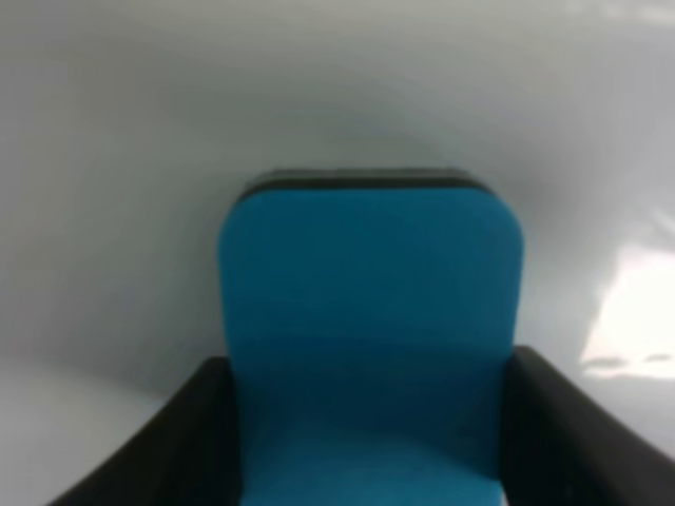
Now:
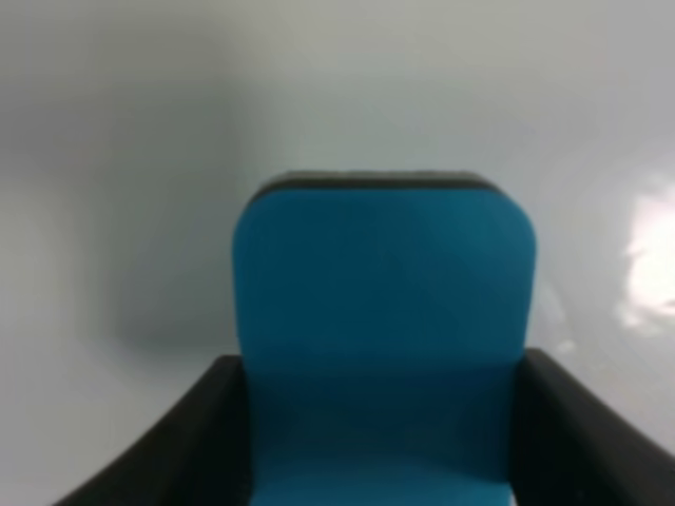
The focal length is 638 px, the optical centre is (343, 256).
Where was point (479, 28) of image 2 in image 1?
out of view
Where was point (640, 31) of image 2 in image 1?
out of view
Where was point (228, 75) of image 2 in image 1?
out of view
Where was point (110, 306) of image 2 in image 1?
out of view
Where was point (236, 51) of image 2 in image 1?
out of view
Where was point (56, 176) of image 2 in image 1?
out of view
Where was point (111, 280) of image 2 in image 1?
out of view
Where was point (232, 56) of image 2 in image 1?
out of view
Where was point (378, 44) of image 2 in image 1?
out of view
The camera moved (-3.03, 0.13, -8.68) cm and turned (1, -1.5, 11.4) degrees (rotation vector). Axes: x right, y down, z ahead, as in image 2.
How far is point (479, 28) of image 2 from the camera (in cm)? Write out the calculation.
Same point in image 1: out of view, so can't triangulate
Depth ≈ 19.8 cm
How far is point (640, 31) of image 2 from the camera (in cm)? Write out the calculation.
Same point in image 1: out of view, so can't triangulate
Depth ≈ 20.2 cm
